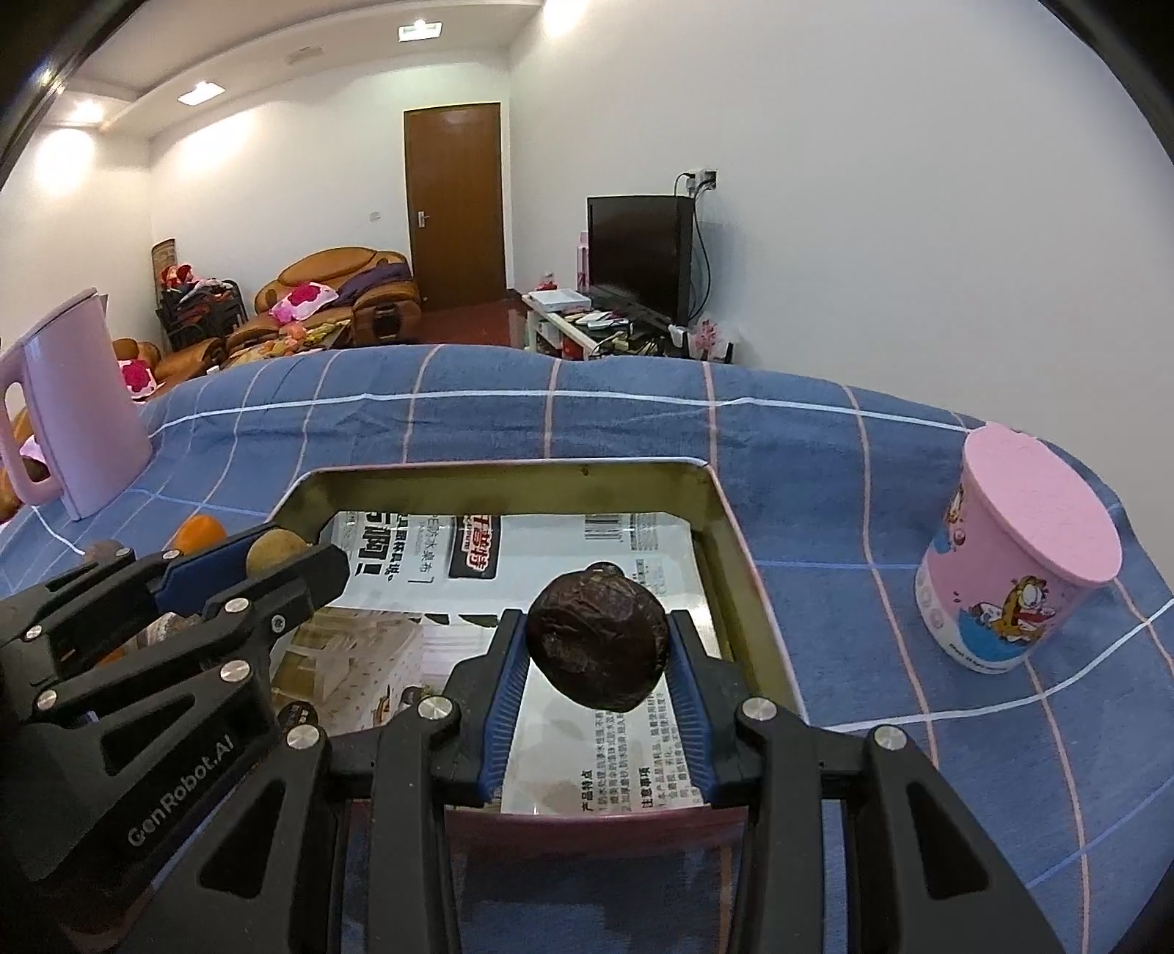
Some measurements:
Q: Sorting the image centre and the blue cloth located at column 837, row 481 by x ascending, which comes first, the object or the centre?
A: the centre
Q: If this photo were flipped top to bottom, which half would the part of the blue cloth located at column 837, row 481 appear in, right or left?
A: right
